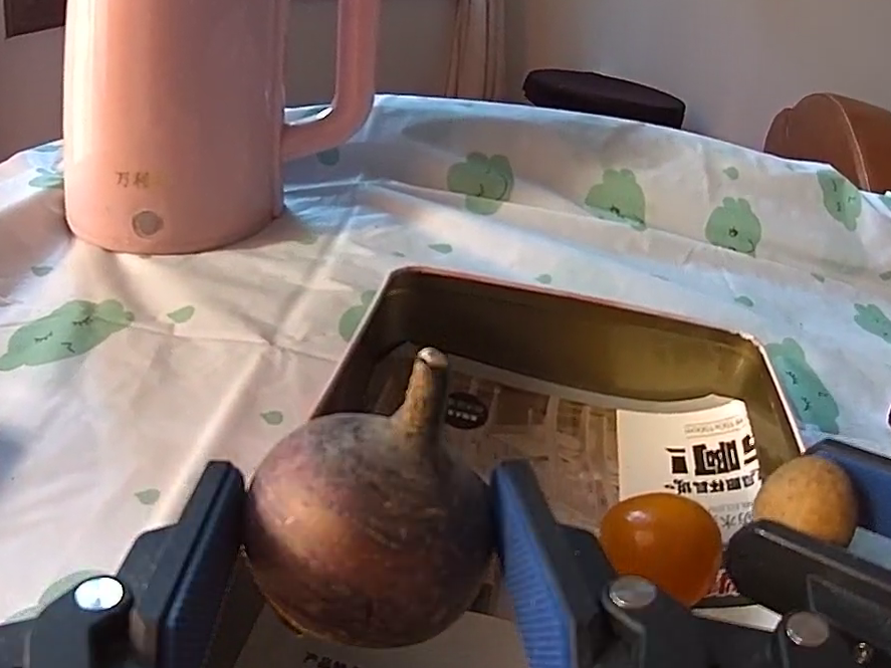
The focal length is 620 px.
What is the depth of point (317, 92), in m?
1.61
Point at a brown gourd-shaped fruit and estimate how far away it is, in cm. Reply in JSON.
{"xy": [370, 536], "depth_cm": 9.7}
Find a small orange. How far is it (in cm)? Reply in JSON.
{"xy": [660, 536], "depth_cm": 14.8}
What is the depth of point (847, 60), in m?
1.71
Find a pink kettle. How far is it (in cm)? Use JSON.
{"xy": [180, 142], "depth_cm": 30.9}
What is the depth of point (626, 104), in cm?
181.5
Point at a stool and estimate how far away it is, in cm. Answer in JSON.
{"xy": [553, 87], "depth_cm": 191.8}
